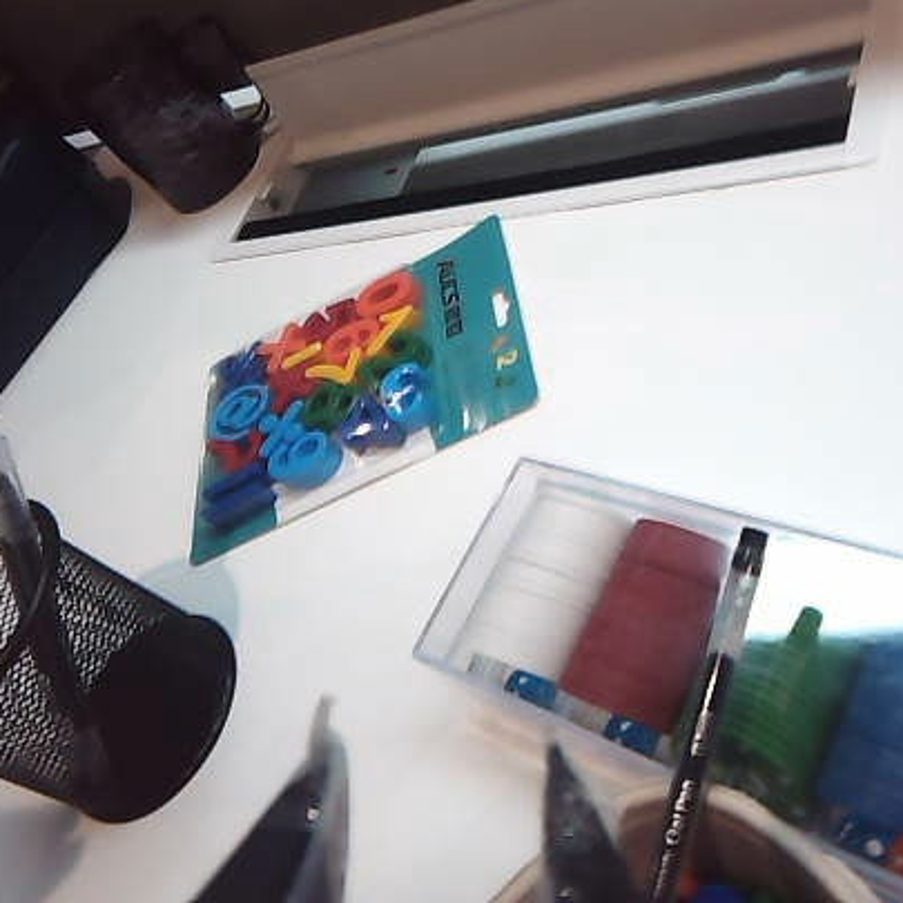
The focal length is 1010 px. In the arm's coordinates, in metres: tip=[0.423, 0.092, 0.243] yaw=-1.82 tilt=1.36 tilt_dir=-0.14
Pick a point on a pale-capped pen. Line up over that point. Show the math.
Pale-capped pen: at (14, 536)
Spot straight below the gripper: below the image
Offset right in the image ~ -0.243 m
Offset up in the image ~ 0.160 m
Image right, in the arm's axes = (cos(yaw), sin(yaw)) = (cos(-1.82), sin(-1.82)) = (-0.247, -0.969)
Image up, in the arm's axes = (-sin(yaw), cos(yaw)) = (0.969, -0.247)
Move = offset right * image right + offset up * image up = -0.243 * (-0.247, -0.969) + 0.160 * (0.969, -0.247) = (0.215, 0.196) m
Goal = tip + move = (0.423, 0.092) + (0.215, 0.196) = (0.638, 0.288) m
Distance to move = sqrt(0.215**2 + 0.196**2) = 0.291 m
Lined up before moving (within 0.02 m)? 0.291 >= 0.02, so no
